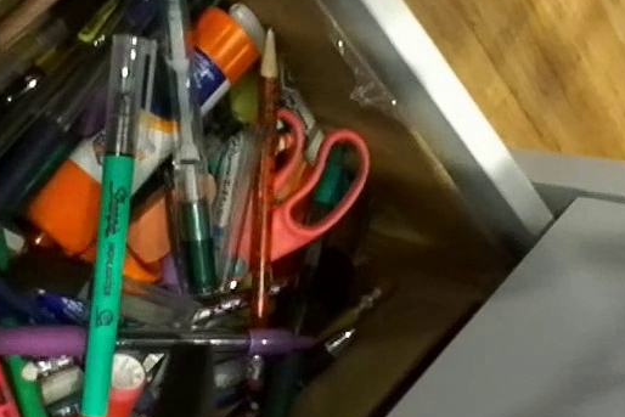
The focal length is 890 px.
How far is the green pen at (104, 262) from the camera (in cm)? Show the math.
Real size ≈ 13.1 cm
Edges: (84, 416), (134, 37)
Apparent size = √((134 − 84)² + (416 − 37)²) = 382 px
Depth = focal length × real size / apparent size = 890 × 13.1 / 382 = 30.5 cm
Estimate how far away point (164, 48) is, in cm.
30.9
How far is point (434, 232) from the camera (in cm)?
37.2
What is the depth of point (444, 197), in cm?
35.1
